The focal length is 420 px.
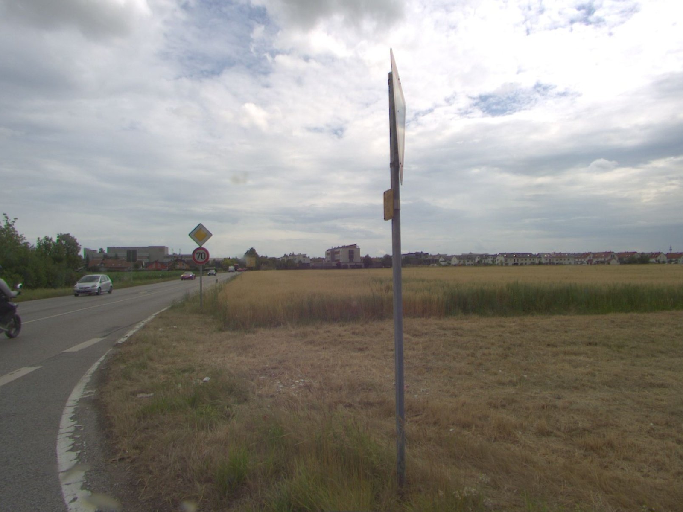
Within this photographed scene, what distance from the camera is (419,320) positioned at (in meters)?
12.1

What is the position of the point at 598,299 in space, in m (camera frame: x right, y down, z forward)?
(9.36, 1.52, 15.23)

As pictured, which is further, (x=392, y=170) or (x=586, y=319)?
(x=586, y=319)

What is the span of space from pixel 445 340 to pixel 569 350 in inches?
93.2

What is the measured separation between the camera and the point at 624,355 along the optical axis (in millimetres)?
7815

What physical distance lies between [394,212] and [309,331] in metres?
7.13

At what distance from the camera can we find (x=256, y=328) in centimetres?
1095

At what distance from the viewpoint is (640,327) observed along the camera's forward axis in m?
10.8

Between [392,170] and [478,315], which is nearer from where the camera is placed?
[392,170]

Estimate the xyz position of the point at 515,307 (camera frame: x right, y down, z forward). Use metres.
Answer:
(5.88, 1.68, 14.18)

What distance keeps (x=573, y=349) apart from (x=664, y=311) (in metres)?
9.84

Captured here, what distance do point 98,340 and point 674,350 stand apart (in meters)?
11.8

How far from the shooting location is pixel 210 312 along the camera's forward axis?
575 inches

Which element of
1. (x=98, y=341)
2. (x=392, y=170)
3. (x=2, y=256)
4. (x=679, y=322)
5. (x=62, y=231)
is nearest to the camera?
(x=392, y=170)

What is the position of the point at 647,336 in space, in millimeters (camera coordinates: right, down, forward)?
(7091, 1804, 9697)

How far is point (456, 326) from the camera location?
10.8 meters

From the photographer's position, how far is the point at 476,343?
28.1 ft

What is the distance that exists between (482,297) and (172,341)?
9.68 m

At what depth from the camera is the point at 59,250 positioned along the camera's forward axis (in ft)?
166

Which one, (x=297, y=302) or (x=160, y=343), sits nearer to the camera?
(x=160, y=343)

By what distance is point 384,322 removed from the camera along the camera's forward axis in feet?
39.2

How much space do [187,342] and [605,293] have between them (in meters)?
14.2

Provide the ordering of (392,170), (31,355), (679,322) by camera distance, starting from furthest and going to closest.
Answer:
(679,322)
(31,355)
(392,170)
